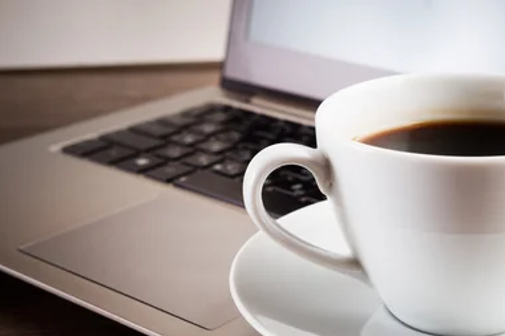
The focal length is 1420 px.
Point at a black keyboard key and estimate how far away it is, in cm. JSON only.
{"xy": [213, 186], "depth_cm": 55.1}
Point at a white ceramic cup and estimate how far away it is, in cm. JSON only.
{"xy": [453, 202], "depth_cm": 40.0}
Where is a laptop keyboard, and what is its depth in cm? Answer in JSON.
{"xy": [238, 141], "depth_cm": 60.6}
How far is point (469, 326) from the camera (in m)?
0.43
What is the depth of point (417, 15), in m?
0.60
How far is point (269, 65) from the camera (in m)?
0.66
